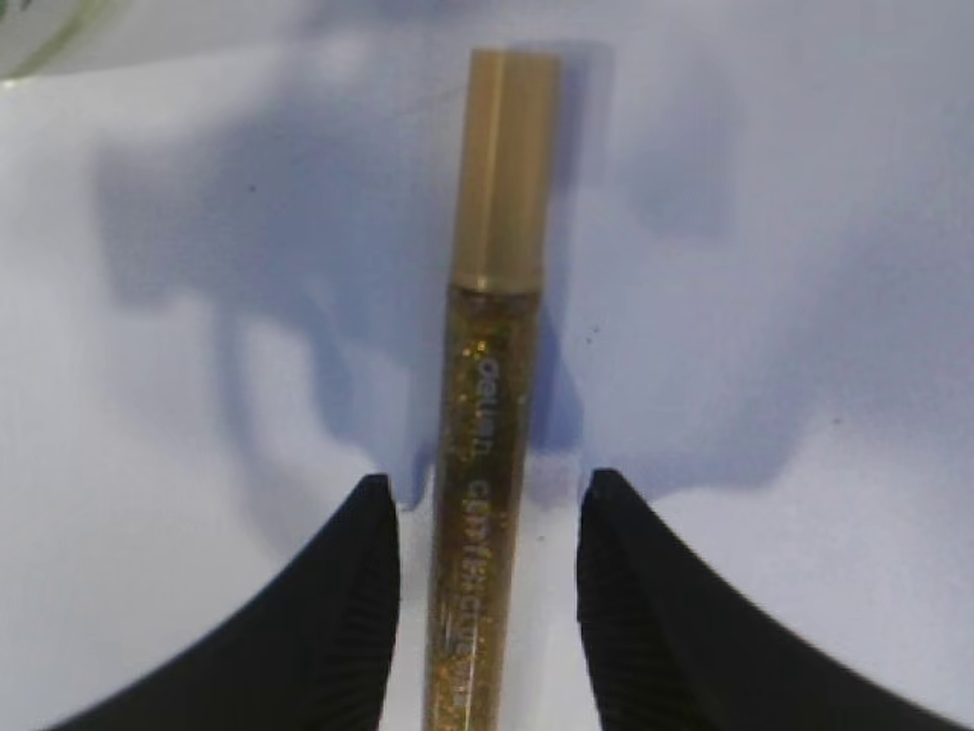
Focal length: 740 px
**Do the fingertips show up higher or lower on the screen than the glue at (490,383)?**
lower

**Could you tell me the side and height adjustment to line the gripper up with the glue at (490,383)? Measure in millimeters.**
right: 1 millimeter, up: 20 millimeters

